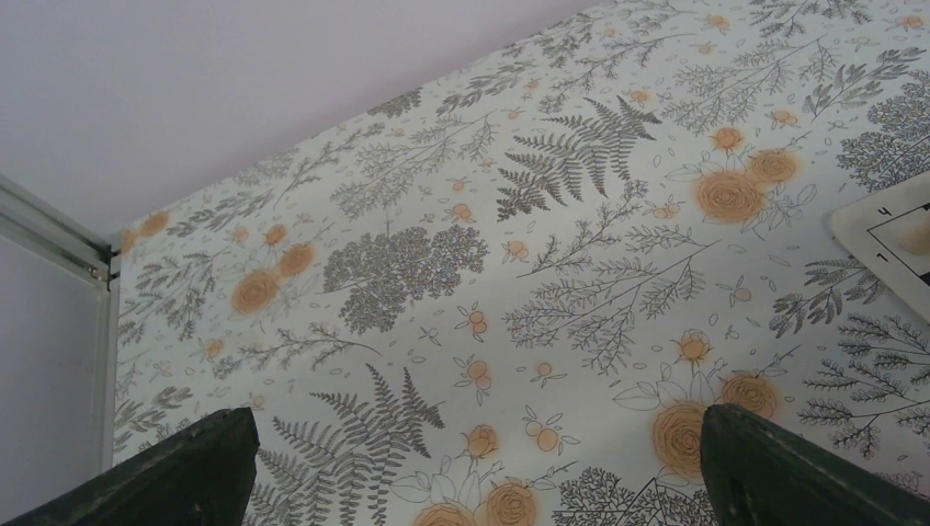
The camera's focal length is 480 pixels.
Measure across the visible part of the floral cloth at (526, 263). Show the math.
Actual size ≈ 57.4 cm
Edges: (123, 263), (859, 263)
Apparent size = 859 - 123 = 736 px
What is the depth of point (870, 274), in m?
0.282
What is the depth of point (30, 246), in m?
0.421
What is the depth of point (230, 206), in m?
0.440
